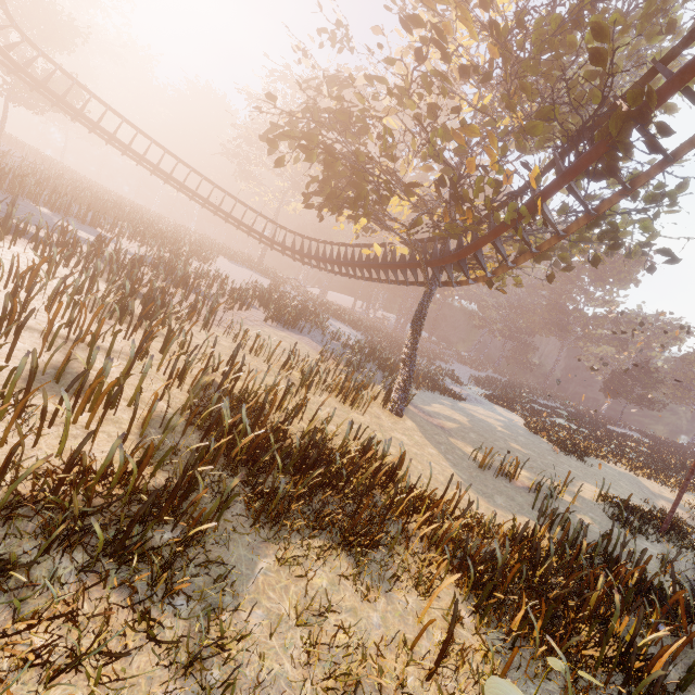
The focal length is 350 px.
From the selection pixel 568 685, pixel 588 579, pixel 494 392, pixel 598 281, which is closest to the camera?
pixel 568 685

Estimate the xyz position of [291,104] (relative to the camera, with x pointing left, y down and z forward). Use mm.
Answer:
(6533, -28352, 40594)

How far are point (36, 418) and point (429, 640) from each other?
6928mm

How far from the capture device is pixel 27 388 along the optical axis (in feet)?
16.8

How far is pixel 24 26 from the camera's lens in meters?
24.9

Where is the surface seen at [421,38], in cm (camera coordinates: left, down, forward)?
(-206, -856, 963)

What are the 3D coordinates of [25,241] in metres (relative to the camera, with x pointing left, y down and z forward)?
(10.81, -3.55, 11.66)

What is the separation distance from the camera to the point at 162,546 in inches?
174

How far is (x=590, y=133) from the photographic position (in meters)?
9.51

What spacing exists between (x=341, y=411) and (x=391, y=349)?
30195 mm

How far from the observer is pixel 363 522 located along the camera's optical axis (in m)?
7.30

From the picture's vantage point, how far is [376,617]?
18.0 ft

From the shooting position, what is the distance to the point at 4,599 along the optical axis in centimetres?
329

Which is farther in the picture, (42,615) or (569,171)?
(569,171)

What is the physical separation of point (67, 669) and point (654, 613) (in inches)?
425

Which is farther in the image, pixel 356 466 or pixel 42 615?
pixel 356 466

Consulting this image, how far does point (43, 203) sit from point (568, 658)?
86.4 feet

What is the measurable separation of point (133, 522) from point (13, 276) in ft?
27.7

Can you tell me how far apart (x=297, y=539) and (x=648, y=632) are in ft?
24.1

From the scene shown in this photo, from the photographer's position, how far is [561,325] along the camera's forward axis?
177 feet

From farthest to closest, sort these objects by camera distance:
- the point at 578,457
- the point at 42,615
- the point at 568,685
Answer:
the point at 578,457 → the point at 568,685 → the point at 42,615

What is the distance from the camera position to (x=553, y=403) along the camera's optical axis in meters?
49.5
